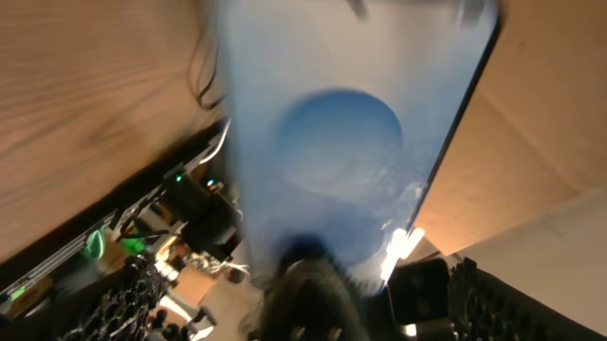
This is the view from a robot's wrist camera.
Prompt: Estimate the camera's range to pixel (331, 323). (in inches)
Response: It's about 6.7 in away.

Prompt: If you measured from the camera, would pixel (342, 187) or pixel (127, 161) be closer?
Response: Pixel (342, 187), by the look of it.

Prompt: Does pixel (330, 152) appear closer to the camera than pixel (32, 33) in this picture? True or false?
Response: True.

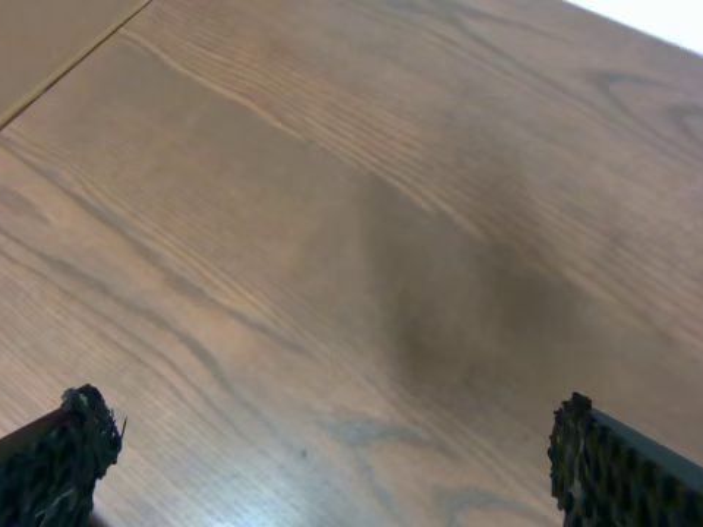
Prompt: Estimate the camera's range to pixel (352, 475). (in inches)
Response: It's about 14.7 in away.

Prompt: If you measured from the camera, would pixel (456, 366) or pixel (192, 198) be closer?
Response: Pixel (456, 366), by the look of it.

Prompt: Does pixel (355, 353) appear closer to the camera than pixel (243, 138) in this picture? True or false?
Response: True.

